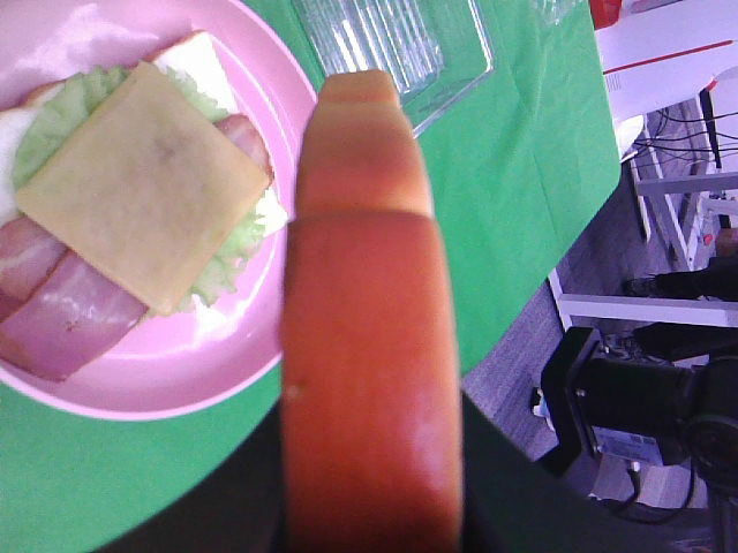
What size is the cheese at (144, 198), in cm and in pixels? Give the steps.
True size ≈ 8.3 cm
Opposite edges: (86, 260), (213, 126)
Apparent size = √((213 − 86)² + (260 − 126)²) = 185 px
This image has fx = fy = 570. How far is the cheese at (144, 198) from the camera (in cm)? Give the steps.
Depth = focal length × true size / apparent size = 570 × 8.3 / 185 = 25.6 cm
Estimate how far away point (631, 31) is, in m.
1.36
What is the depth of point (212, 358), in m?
0.29
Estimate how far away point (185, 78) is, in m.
0.26
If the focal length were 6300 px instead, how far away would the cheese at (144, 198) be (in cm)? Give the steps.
Depth = focal length × true size / apparent size = 6300 × 8.3 / 185 = 282.6 cm
